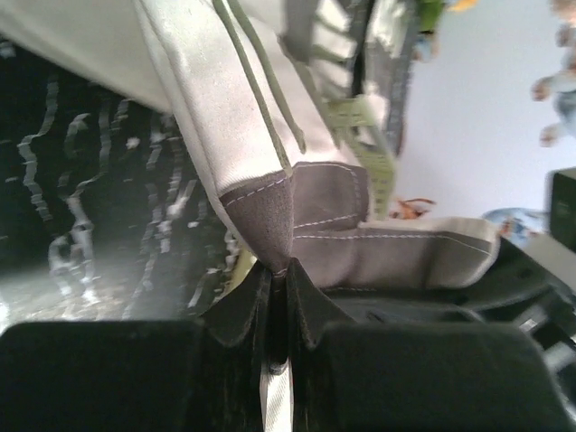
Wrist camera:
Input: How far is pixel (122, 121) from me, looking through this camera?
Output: 23.4 centimetres
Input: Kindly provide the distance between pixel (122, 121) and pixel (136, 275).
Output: 11.4 centimetres
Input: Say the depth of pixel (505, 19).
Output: 78.0 centimetres
